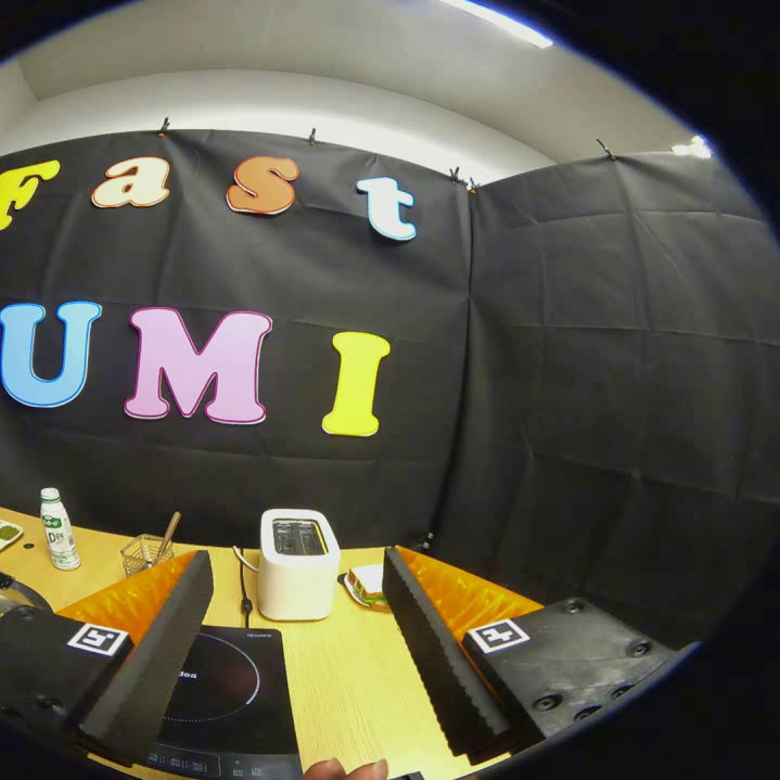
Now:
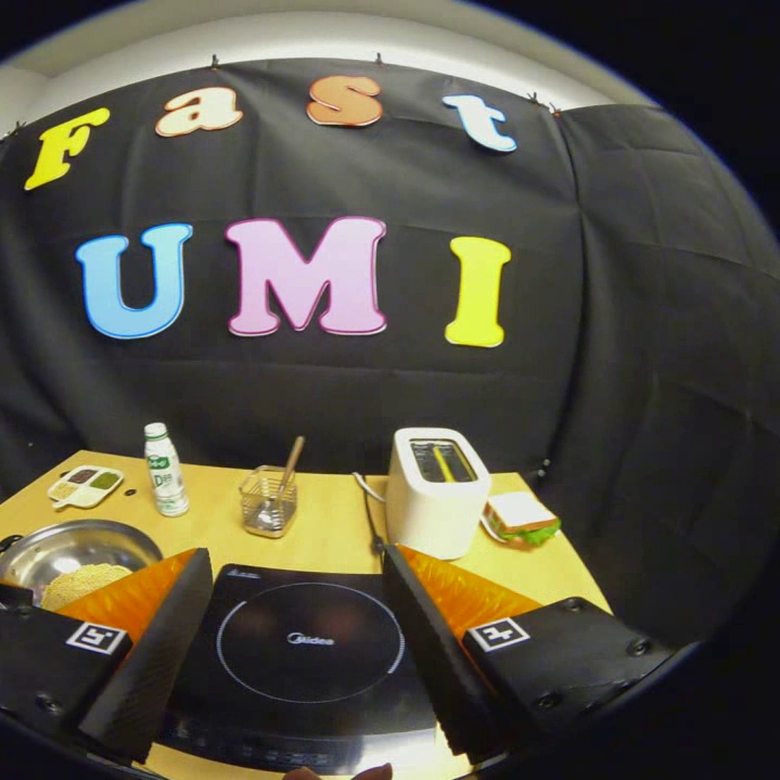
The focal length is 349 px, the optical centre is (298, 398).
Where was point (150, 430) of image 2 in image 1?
[45, 493]
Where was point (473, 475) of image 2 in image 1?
[325, 550]
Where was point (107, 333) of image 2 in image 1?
[17, 398]
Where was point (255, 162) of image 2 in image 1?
[168, 246]
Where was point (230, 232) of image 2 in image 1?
[134, 317]
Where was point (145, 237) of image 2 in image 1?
[61, 310]
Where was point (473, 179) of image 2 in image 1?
[366, 271]
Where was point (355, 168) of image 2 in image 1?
[256, 260]
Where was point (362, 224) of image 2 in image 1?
[252, 319]
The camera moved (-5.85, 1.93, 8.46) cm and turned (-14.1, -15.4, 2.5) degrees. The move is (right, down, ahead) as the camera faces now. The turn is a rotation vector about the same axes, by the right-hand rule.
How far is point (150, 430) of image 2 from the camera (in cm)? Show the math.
In image 1: (45, 493)
Lens distortion: too large to triangulate
Depth by eye ≈ 58.1 cm
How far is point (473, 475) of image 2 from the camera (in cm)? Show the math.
In image 1: (325, 550)
Lens distortion: too large to triangulate
Depth by eye ≈ 44.9 cm
